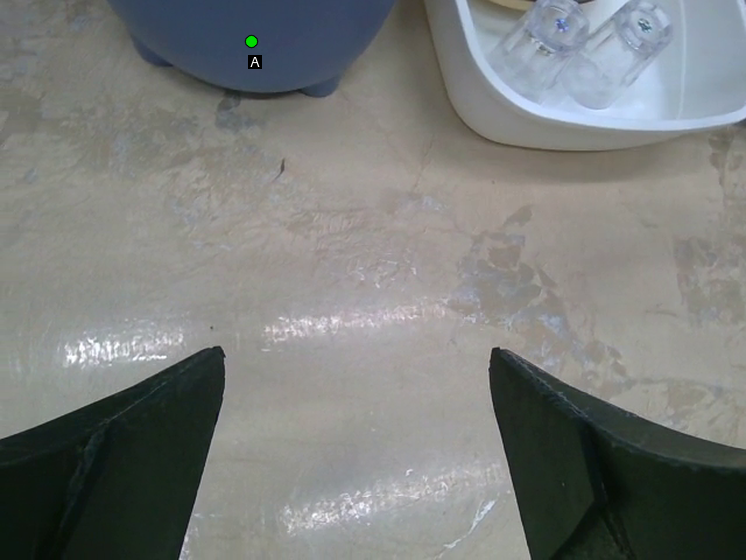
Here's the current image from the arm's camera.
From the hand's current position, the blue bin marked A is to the left.
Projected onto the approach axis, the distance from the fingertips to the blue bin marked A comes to 193 millimeters.
